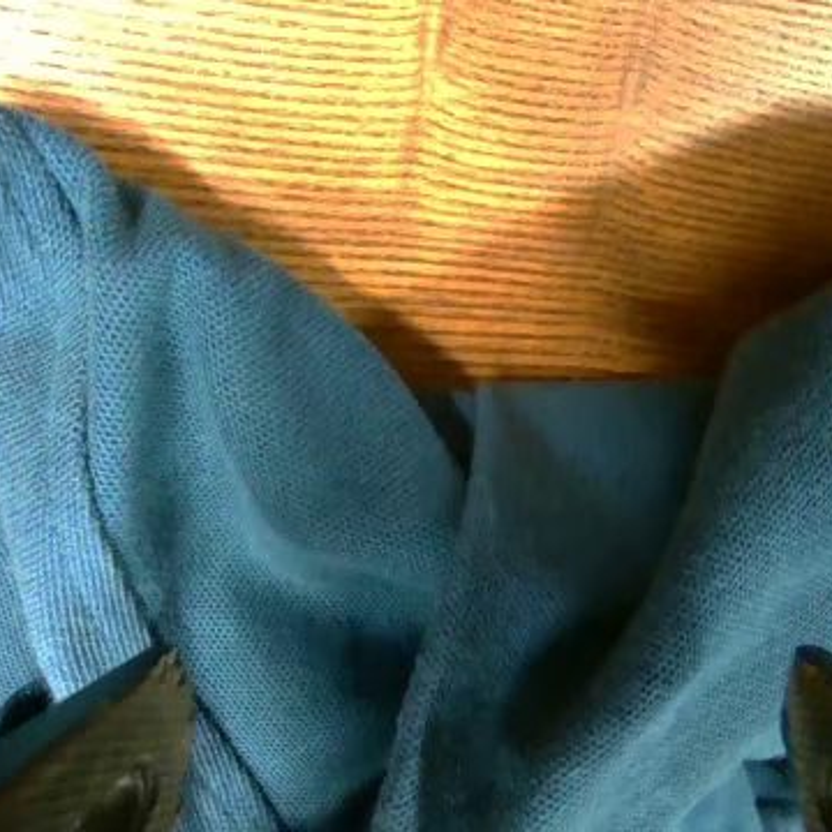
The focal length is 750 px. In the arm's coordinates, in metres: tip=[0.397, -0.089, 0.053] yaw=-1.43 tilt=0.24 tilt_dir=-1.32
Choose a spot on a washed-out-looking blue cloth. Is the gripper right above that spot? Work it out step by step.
Washed-out-looking blue cloth: at (484, 590)
Spot straight below the gripper: (434, 521)
Offset right in the picture ≈ 0.007 m
Offset up in the picture ≈ -0.012 m
Picture right, in the arm's axes = (cos(yaw), sin(yaw)) = (cos(-1.43), sin(-1.43)) = (0.140, -0.990)
Picture up, in the arm's axes = (-sin(yaw), cos(yaw)) = (0.990, 0.140)
Move = offset right · picture right + offset up · picture up = 0.007 · (0.140, -0.990) + (-0.012) · (0.990, 0.140) = (-0.011, -0.009) m
Target = tip + move = (0.397, -0.089) + (-0.011, -0.009) = (0.386, -0.098) m
Length of the move = √((-0.011)² + (-0.009)²) = 0.014 m
Lined up (within 0.02 m)? 0.014 < 0.02, so yes
